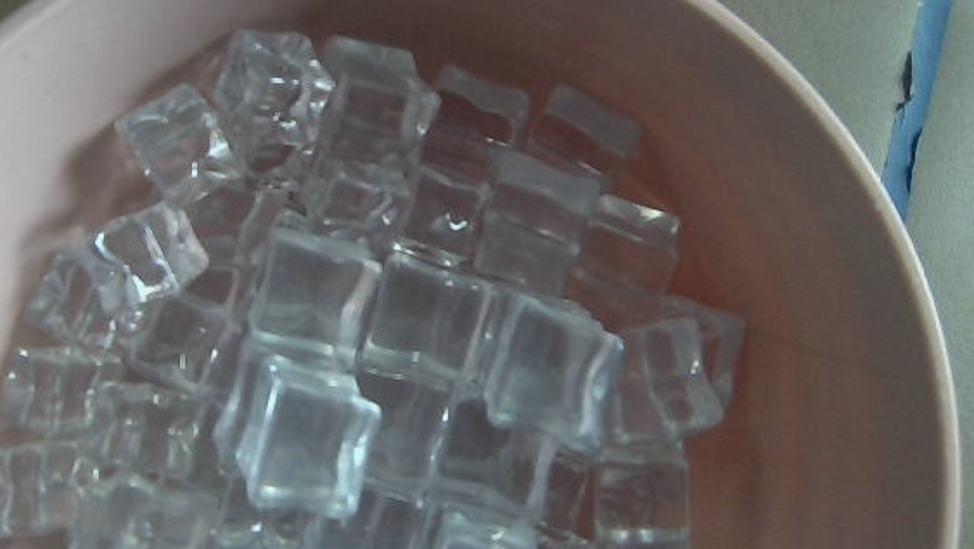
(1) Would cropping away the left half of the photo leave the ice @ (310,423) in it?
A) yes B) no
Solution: B
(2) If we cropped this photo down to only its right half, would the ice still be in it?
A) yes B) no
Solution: B
